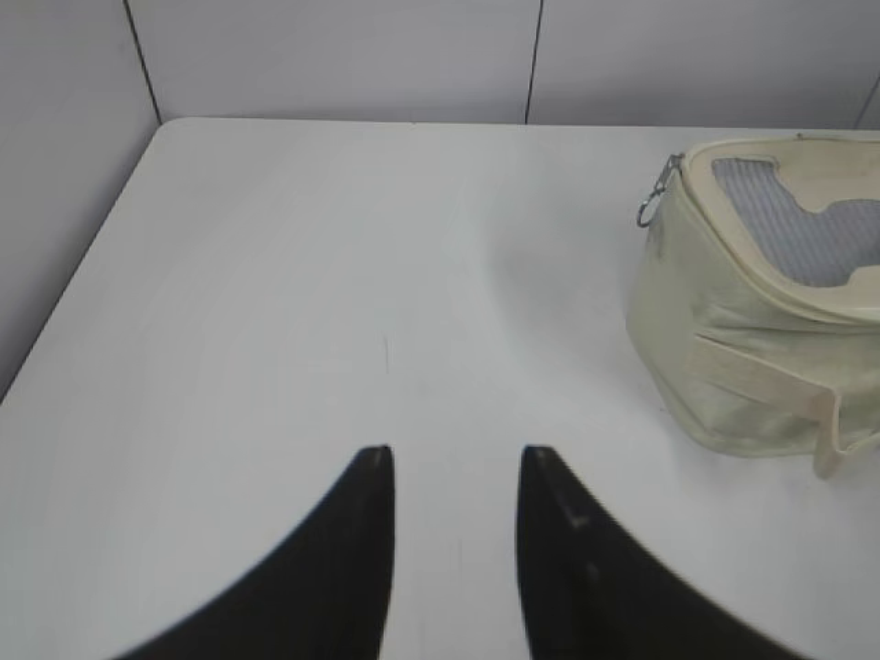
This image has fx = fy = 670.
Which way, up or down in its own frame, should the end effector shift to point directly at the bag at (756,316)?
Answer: It's down in the gripper's frame.
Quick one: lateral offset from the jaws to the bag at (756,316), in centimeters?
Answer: Maybe 13.3 cm right.
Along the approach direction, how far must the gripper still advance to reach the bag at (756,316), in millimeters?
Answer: Around 175 mm to go.
